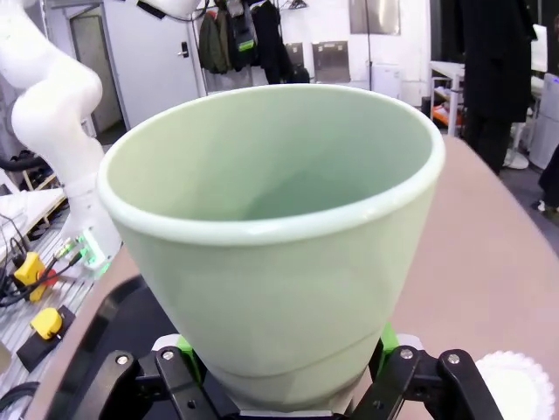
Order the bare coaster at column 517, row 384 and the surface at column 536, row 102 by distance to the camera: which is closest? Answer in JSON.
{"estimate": "bare coaster at column 517, row 384"}

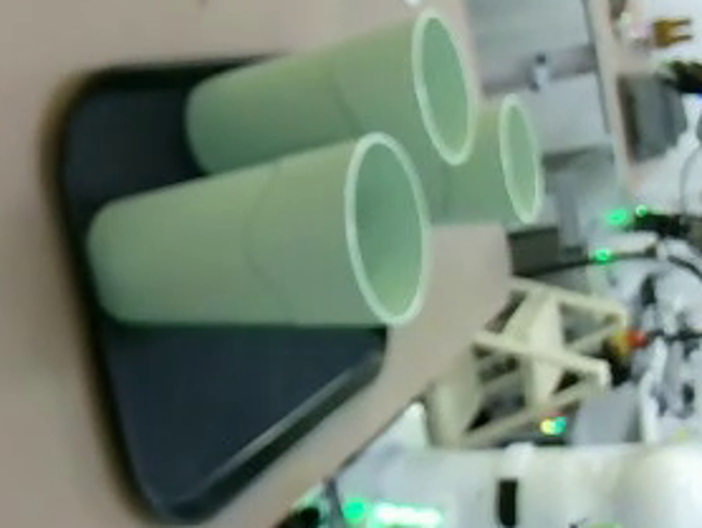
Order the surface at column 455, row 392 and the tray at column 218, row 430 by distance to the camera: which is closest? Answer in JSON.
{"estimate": "tray at column 218, row 430"}

